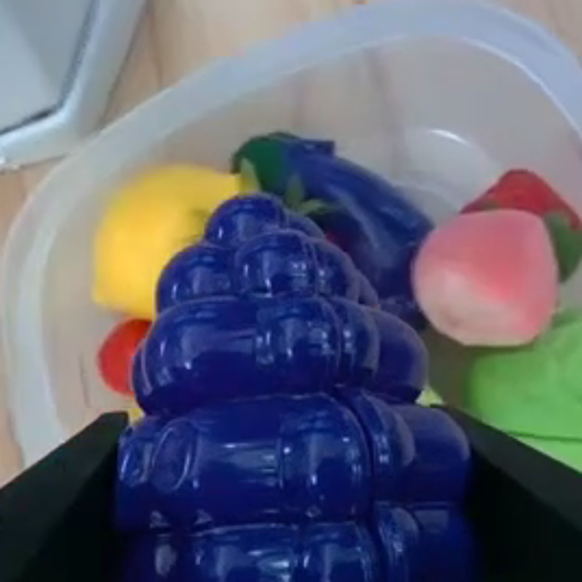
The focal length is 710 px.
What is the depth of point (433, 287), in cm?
15.8
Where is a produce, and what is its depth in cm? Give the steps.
Location: (487, 261)
Edges: (413, 277), (557, 277)
Apparent size = 557 - 413 = 144 px
Real size ≈ 3.0 cm
Distance = focal length * real size / apparent size = 710 * 3.0 / 144 = 14.8 cm
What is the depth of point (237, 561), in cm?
7.0
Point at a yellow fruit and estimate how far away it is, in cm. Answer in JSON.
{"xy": [163, 205], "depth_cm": 18.6}
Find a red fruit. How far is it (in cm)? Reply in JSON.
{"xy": [520, 192], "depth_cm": 17.5}
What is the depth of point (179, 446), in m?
0.08
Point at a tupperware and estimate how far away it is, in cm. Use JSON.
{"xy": [452, 96], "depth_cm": 21.4}
